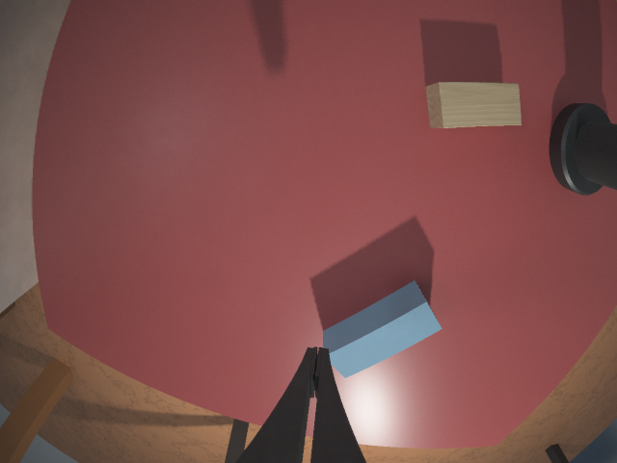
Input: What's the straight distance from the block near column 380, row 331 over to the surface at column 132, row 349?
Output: That's roughly 29.1 cm.
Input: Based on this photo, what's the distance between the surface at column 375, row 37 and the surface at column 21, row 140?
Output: Best guess: 46.0 cm.
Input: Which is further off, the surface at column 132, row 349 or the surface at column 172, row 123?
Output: That's the surface at column 132, row 349.
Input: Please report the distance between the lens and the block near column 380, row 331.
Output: Approximately 22.8 cm.
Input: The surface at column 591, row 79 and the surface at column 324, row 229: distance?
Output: Somewhere around 30.6 cm.
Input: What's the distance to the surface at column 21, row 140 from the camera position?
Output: The camera is 26.7 cm from the surface at column 21, row 140.
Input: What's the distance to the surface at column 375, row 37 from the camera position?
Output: The surface at column 375, row 37 sits about 18.3 cm away.
